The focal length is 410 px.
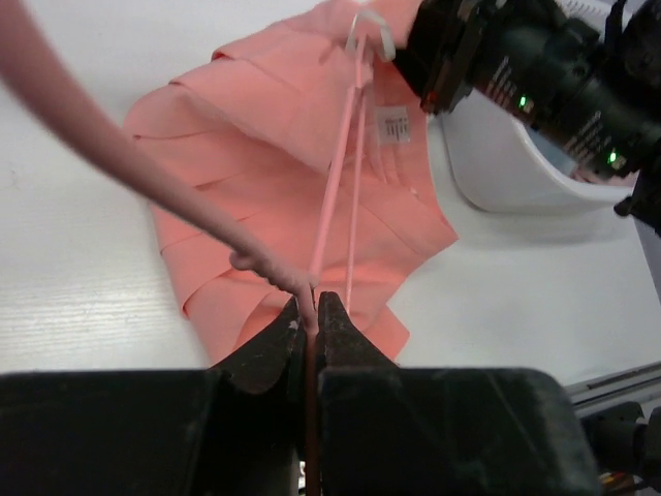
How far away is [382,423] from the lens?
0.031 m

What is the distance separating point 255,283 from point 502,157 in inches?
12.24

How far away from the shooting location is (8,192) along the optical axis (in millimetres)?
358

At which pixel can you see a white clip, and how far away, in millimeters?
(386, 40), 270 millimeters

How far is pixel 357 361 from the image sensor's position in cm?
8.1

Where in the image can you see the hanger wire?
[333, 196]

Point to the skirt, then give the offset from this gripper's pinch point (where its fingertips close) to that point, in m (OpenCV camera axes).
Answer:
(269, 155), offset (-0.057, -0.112, 0.244)

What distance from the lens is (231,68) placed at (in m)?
0.331

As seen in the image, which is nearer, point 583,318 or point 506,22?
point 506,22

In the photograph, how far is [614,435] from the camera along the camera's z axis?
1.669ft

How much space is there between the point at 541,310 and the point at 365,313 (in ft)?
0.995

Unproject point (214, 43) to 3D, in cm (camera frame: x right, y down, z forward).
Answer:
(-14.0, -24.7, 47.1)

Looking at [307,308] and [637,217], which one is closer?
[307,308]

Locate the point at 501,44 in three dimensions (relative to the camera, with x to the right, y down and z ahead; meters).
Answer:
(0.093, -0.116, 0.222)

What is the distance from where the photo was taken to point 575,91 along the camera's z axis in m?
0.214

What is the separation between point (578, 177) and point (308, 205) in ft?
1.140

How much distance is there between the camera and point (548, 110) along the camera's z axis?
225 mm

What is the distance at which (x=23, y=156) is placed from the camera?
1.211ft

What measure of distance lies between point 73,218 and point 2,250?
0.197 ft
